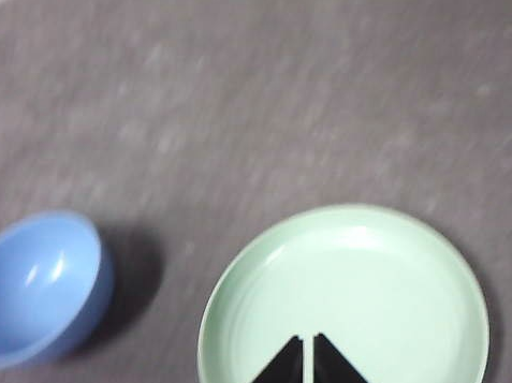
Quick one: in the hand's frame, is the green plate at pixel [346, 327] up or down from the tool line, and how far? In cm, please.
The gripper should go 12.0 cm down.
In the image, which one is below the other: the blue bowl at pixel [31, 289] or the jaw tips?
In the image, the jaw tips are below the blue bowl at pixel [31, 289].
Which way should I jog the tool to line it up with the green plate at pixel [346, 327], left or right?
Confirmed: right.
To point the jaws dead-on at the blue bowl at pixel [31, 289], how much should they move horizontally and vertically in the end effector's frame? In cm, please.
The gripper should go 24.8 cm left and 13.3 cm down.
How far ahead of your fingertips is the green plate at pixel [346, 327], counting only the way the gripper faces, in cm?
20.1 cm ahead.
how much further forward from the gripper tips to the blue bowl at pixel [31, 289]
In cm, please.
About 28.8 cm.
